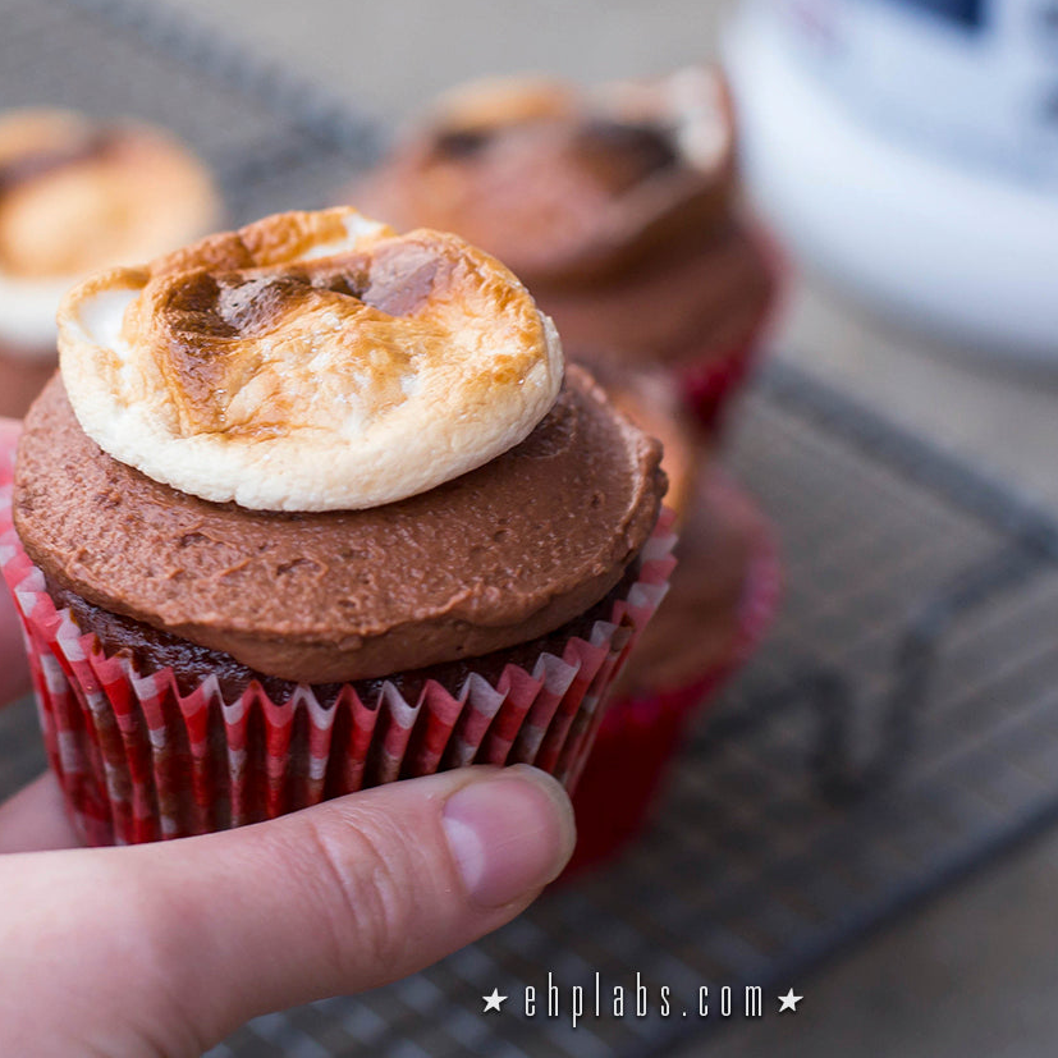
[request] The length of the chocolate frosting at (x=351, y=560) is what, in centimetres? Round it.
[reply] 6
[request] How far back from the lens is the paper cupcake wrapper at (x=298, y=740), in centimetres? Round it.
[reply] 28
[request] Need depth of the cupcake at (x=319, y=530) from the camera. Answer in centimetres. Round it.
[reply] 27
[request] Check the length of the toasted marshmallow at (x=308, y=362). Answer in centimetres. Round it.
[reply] 5
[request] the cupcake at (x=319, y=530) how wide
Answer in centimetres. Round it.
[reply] 6
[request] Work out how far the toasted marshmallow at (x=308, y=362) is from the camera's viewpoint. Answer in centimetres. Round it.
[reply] 27
